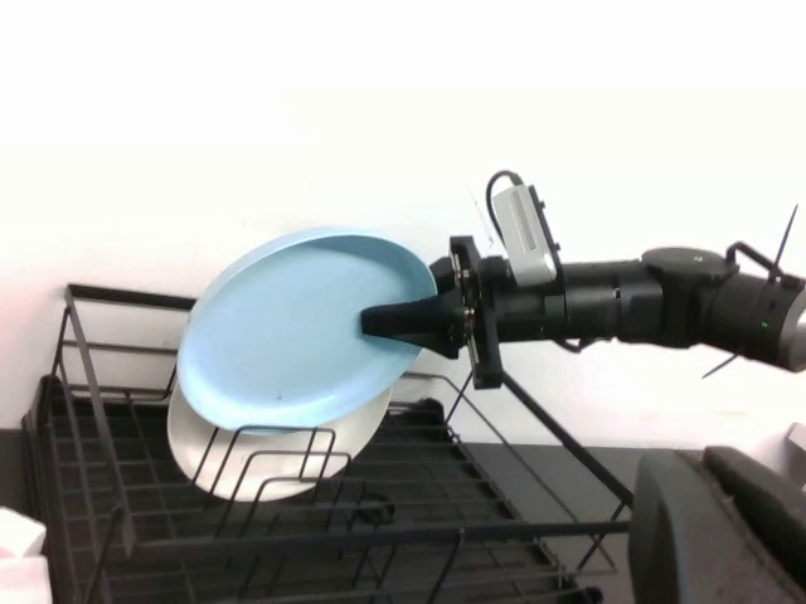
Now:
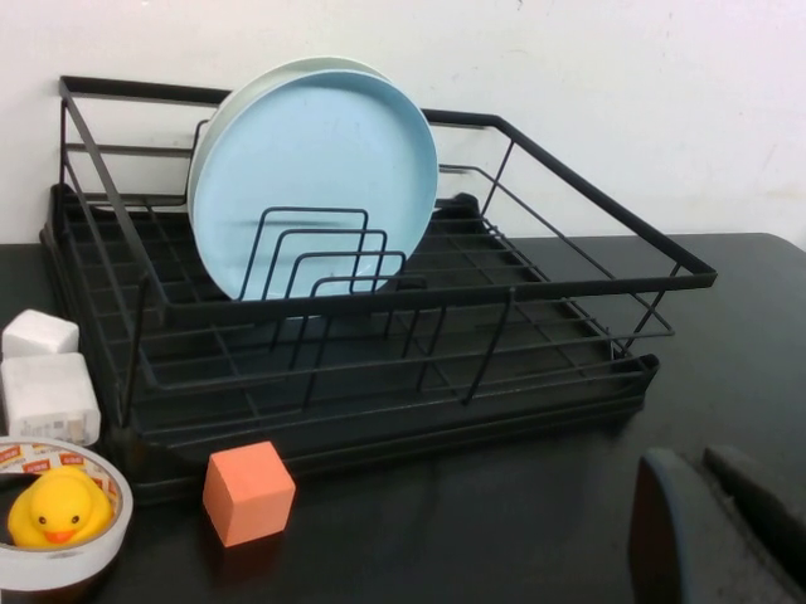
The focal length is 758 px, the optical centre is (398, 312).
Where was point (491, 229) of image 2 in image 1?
[454, 437]
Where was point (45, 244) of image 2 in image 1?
[26, 430]
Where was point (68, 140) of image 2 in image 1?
[65, 338]
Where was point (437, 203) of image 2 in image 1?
[402, 406]
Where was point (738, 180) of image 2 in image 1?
[690, 404]
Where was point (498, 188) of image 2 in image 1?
[463, 399]
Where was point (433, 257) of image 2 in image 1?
[395, 465]
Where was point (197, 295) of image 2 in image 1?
[164, 501]
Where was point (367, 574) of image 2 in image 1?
out of view
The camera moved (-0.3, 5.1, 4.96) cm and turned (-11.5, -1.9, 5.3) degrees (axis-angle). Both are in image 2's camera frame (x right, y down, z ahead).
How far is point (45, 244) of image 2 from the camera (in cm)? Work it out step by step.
Match in image 1: (26, 430)
Lens distortion: small
Without the rotation = (26, 430) rotated by (11.5, 1.9, -5.3) degrees = (67, 308)
Parallax in y = 308 - 244 = 64 px
Pixels from centre = 308 - 312 = -4 px
Depth = (focal length * move down - pixels from centre * move ahead) / parallax = (758 * 5.1 - (-4) * 4.96) / 64 = (3865.8 - (-19.84)) / 64 = 3885.64 / 64 = 60.7 cm
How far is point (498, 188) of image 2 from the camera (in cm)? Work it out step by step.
Match in image 1: (463, 399)
Lens distortion: small
Without the rotation = (463, 399) rotated by (11.5, 1.9, -5.3) degrees = (489, 239)
Parallax in y = 239 - 188 = 51 px
Pixels from centre = 239 - 312 = -73 px
Depth = (focal length * move down - pixels from centre * move ahead) / parallax = (758 * 5.1 - (-73) * 4.96) / 51 = (3865.8 - (-362.08)) / 51 = 4227.88 / 51 = 82.9 cm
